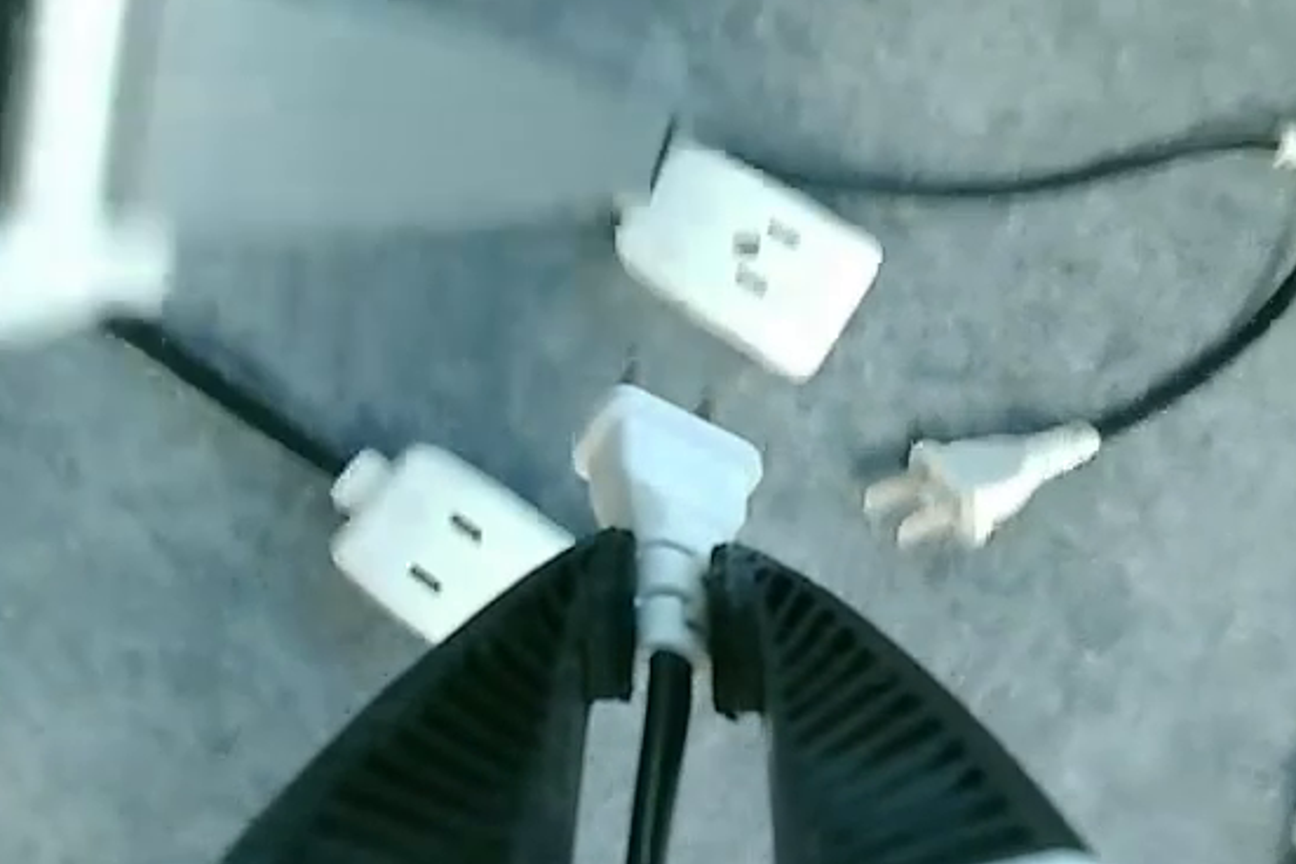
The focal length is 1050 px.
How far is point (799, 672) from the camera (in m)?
0.11
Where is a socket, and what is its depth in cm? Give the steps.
Location: (750, 261)
Edge pixels: (698, 326), (785, 186)
Apparent size = √((785 - 698)² + (326 - 186)²) = 165 px
Physical size ≈ 3.3 cm
Distance from the camera = focal length × physical size / apparent size = 1050 × 3.3 / 165 = 21.0 cm
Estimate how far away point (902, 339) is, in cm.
23.7
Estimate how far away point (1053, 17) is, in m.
0.25
